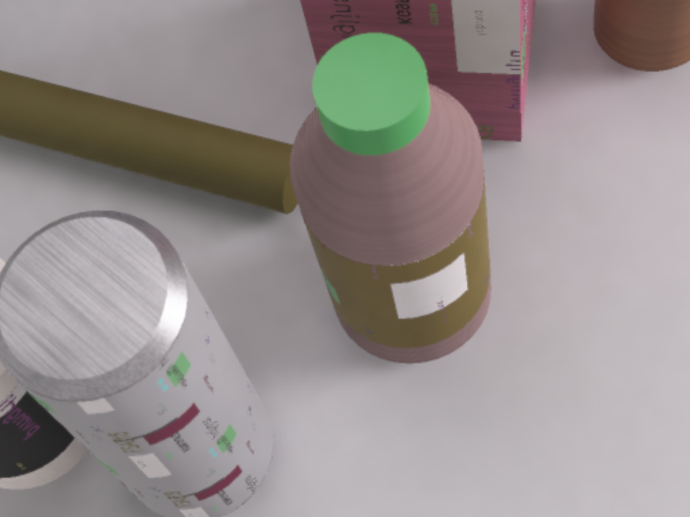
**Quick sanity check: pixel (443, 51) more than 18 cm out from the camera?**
yes

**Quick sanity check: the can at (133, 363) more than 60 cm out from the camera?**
no

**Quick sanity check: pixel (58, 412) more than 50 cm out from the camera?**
no

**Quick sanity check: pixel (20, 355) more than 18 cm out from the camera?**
yes

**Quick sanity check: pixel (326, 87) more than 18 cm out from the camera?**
yes

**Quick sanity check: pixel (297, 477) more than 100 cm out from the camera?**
no

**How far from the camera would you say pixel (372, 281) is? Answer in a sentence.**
The camera is separated from pixel (372, 281) by 39.2 cm.

